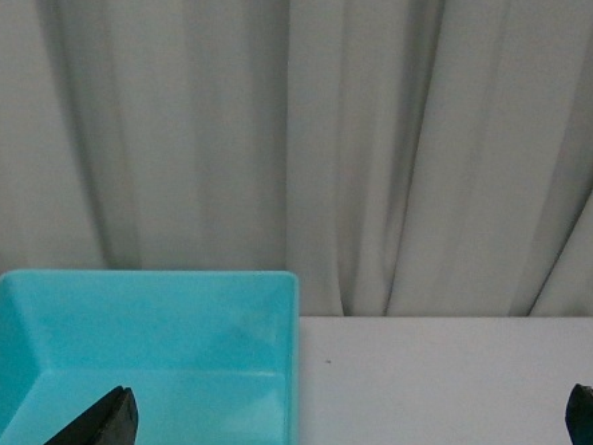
What lateral offset separates the turquoise plastic bin at (202, 345) from the gripper's fingertips, in inches?
Laterally, the turquoise plastic bin at (202, 345) lies away from the gripper tips by 3.4in left.
Along the approach vector, what's the offset from the TCP to the turquoise plastic bin at (202, 345), in inches?
The gripper's remaining advance to be level with the turquoise plastic bin at (202, 345) is 11.1in.
